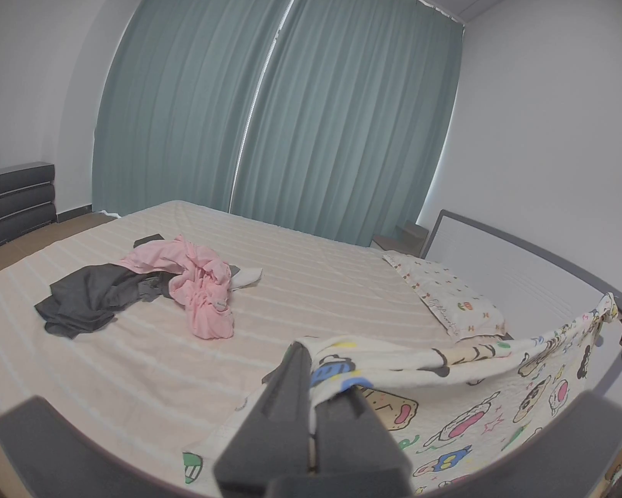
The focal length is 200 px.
Compute the depth of point column 391, row 200 in camera coordinates. around 1.66 m
Compute the depth of point column 292, row 159 in camera coordinates. around 1.45 m
Compute the depth of point column 253, row 200 in camera coordinates. around 1.55 m
Compute the depth of point column 222, row 149 in camera coordinates. around 1.37 m
